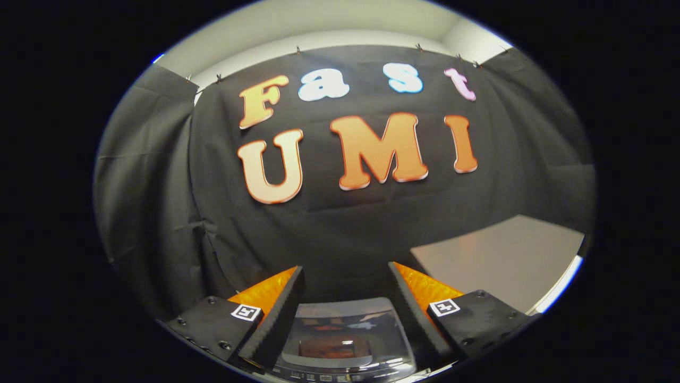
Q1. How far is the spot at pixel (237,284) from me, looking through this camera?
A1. 0.608 meters

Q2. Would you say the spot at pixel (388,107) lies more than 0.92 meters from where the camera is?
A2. No

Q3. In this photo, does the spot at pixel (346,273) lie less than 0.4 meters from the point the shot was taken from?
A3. No

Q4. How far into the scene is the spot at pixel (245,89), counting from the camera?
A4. 0.615 meters

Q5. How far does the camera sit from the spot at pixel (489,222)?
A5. 0.649 meters

